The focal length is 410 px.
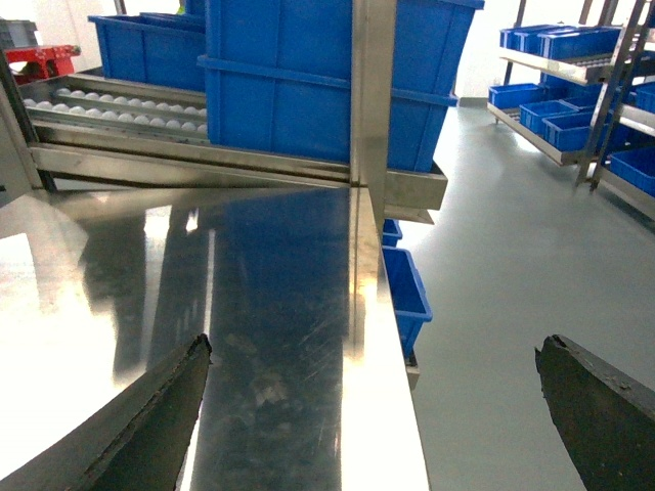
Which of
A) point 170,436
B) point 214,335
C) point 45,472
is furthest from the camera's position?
point 214,335

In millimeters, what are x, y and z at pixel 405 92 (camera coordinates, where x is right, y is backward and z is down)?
(131, -749, -299)

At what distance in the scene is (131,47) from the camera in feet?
3.716

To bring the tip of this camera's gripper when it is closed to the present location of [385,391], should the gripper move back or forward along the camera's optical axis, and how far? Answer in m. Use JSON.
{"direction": "forward", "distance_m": 0.250}

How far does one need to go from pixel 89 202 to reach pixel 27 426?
0.482 m

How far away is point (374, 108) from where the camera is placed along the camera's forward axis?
2.242 feet

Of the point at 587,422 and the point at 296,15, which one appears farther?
the point at 296,15

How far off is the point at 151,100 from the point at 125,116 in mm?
198

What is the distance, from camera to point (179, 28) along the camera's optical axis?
1.173 metres

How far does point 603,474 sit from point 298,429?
0.270 meters

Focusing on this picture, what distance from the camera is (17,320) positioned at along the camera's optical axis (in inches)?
17.11

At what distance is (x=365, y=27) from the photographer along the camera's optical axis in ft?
2.026

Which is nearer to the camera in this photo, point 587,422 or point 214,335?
point 587,422

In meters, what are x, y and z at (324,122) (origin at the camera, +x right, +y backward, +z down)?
(-0.018, -0.793, -0.258)

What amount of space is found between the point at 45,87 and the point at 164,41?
32.4cm

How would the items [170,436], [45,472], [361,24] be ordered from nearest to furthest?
[45,472]
[170,436]
[361,24]

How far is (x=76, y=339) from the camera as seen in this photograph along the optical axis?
0.408 metres

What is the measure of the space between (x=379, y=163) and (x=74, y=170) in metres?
0.557

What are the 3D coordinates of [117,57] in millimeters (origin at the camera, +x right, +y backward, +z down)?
(-611, -1145, -557)

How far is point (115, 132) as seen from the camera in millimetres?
790

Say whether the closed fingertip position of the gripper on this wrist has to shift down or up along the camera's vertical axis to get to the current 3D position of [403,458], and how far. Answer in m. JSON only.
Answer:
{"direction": "down", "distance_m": 0.126}

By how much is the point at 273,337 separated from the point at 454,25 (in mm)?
614

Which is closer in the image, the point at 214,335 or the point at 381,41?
the point at 214,335

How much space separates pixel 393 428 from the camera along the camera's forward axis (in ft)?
1.048

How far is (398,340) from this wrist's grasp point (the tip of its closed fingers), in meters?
0.318

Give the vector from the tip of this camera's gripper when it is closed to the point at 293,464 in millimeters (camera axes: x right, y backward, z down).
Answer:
(-39, -192, 128)

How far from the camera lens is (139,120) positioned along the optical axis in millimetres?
958
